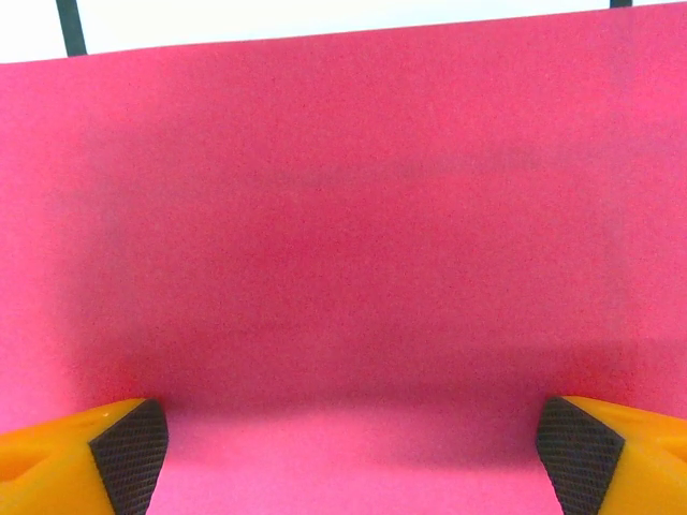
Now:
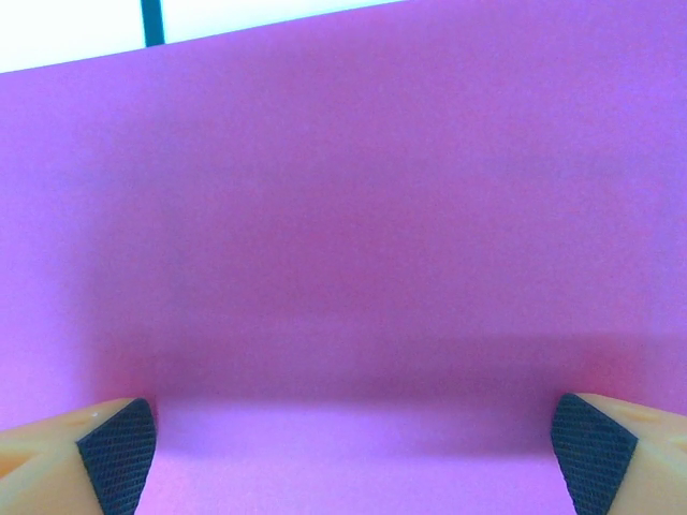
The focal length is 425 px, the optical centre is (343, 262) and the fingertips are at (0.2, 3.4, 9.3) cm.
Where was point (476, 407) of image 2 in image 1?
[460, 416]
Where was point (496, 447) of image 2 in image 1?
[485, 457]
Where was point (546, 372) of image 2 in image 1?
[529, 378]
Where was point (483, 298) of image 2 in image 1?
[460, 305]
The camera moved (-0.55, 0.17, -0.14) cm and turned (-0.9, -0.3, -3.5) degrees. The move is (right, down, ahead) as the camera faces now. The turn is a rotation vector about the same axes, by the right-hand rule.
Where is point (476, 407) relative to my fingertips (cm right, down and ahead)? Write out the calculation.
Same point in image 1: (460, 416)
Lens distortion: small
Without the rotation = (460, 416) rotated by (0.9, 0.3, 3.5) degrees = (452, 416)
Shift in x = 452 − 476 = -24 px
Pixels from centre = 452 − 343 = 109 px
Depth = (focal length × move right − pixels from centre × move ahead) / shift = (425 × (-0.55) − 109 × (-0.14)) / (-24) = (-233.75 − (-15.26)) / (-24) = -218.49 / (-24) = 9.1 cm
Right of the camera = (x − centre x) × depth / focal length = (476 − 343) × 9.1 / 425 = 2.8 cm
Down from the camera = (y − centre y) × depth / focal length = (407 − 262) × 9.1 / 425 = 3.1 cm
Offset = (right, down, depth) − fingertips = (2.8, 3.1, 9.1) − (0.2, 3.4, 9.3) = (2.6, -0.3, -0.2) cm
Would closing now pinch that exact spot? maybe
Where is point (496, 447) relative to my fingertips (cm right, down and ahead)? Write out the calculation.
Same point in image 1: (485, 457)
Lens distortion: small
Without the rotation = (485, 457) rotated by (0.9, 0.3, 3.5) degrees = (475, 458)
Shift in x = 475 − 496 = -21 px
Pixels from centre = 475 − 343 = 132 px
Depth = (focal length × move right − pixels from centre × move ahead) / shift = (425 × (-0.55) − 132 × (-0.14)) / (-21) = (-233.75 − (-18.48)) / (-21) = -215.27 / (-21) = 10.3 cm
Right of the camera = (x − centre x) × depth / focal length = (496 − 343) × 10.3 / 425 = 3.7 cm
Down from the camera = (y − centre y) × depth / focal length = (447 − 262) × 10.3 / 425 = 4.5 cm
Offset = (right, down, depth) − fingertips = (3.7, 4.5, 10.3) − (0.2, 3.4, 9.3) = (3.5, 1.1, 1.0) cm
Would closing now pinch that exact spot? maybe
